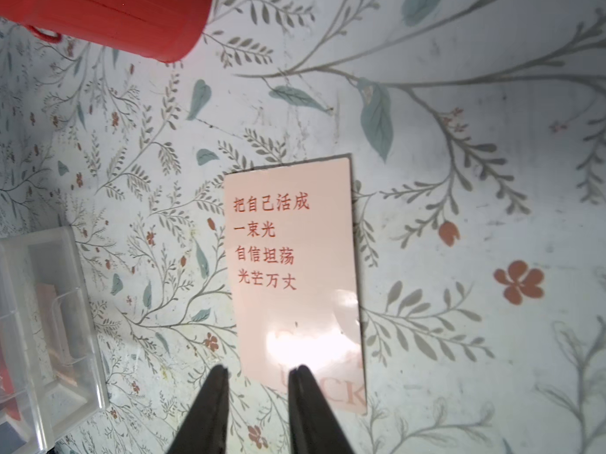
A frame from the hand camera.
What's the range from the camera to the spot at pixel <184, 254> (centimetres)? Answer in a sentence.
The distance between the camera and the spot at pixel <184, 254> comes out to 24.1cm.
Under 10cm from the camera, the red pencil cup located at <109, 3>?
no
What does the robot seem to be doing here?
It seems to be reaching for a printed card lying on a patterned surface.
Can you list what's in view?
There is a pale card with Chinese writing, a red object with a loop, a clear plastic container, dark gripper fingers and a leafy floral-patterned surface.
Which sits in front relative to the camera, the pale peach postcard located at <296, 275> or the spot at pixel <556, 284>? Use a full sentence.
Comparing how far the pale peach postcard located at <296, 275> and the spot at pixel <556, 284> are from the camera, the nearer is the spot at pixel <556, 284>.
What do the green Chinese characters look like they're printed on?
The characters are red, not green.
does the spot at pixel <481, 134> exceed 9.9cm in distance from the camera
yes
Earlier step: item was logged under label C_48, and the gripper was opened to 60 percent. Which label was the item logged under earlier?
The item was logged under label C_48.
